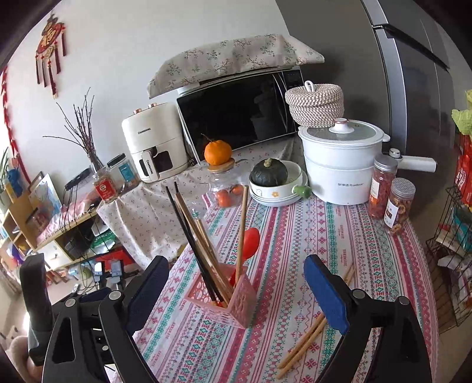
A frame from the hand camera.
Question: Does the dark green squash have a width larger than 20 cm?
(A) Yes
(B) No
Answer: B

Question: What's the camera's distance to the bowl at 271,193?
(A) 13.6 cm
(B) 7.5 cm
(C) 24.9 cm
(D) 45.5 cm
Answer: D

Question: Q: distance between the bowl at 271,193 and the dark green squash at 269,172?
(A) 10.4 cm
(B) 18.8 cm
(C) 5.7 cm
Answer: C

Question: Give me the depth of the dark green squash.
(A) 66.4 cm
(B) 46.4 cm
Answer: B

